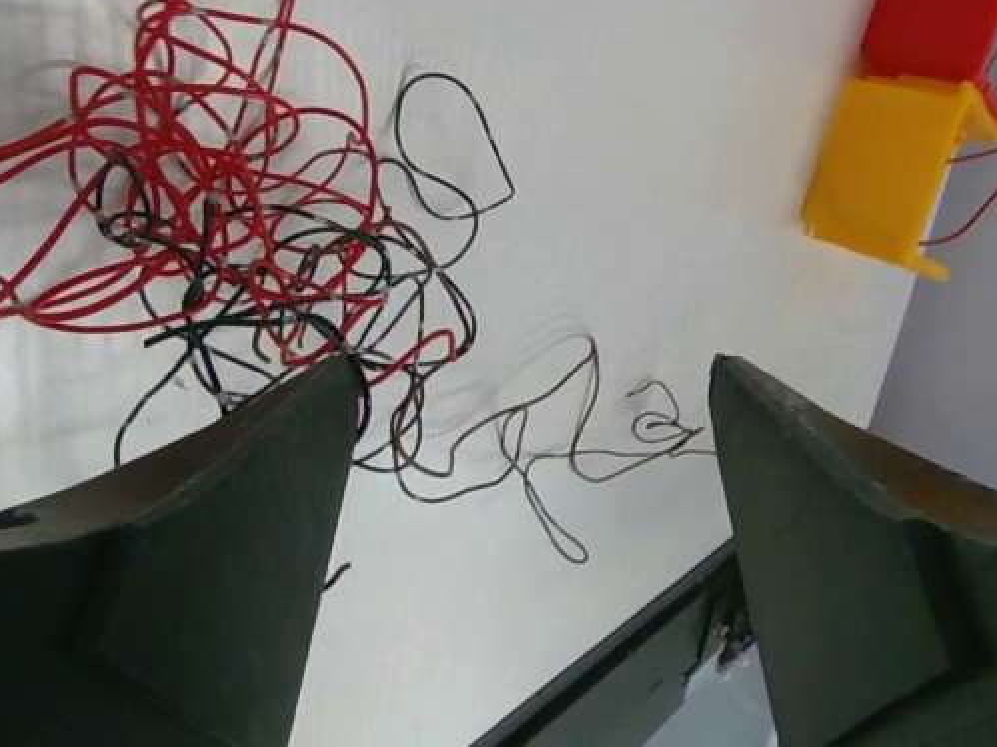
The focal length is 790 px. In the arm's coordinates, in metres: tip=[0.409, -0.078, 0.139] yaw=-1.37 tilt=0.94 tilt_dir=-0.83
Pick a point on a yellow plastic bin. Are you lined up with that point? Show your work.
Yellow plastic bin: at (898, 132)
Spot straight below the gripper: (226, 226)
Error right in the image: about 0.429 m
Error up in the image: about -0.058 m, ignoring height (the point only appears above the landing spot because of the viewpoint)
Image right, in the arm's axes = (cos(yaw), sin(yaw)) = (cos(-1.37), sin(-1.37)) = (0.199, -0.980)
Image up, in the arm's axes = (-sin(yaw), cos(yaw)) = (0.980, 0.199)
Move = error right * image right + error up * image up = 0.429 * (0.199, -0.980) + (-0.058) * (0.980, 0.199) = (0.029, -0.432) m
Goal = tip + move = (0.409, -0.078) + (0.029, -0.432) = (0.438, -0.510) m
Length of the move = sqrt(0.029^2 + (-0.432)^2) = 0.433 m
Lined up (within 0.02 m)? 0.433 >= 0.02, so no
